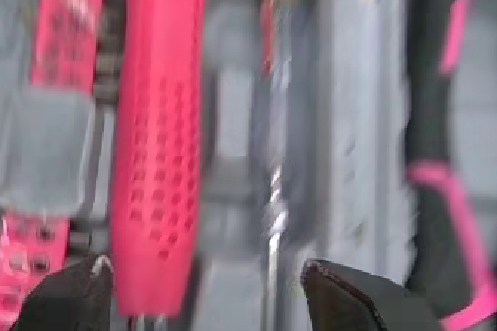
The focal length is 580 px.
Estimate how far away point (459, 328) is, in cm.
14.1
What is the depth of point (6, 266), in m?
0.136
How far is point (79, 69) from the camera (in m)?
0.148
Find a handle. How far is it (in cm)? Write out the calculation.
Position in the image: (156, 181)
Endpoints: (118, 117), (201, 122)
Size in the image = sqrt((201 - 118)^2 + (122 - 117)^2) = 83 px
Real size: about 2.1 cm
Depth = focal length * real size / size in the image = 580 * 2.1 / 83 = 14.7 cm
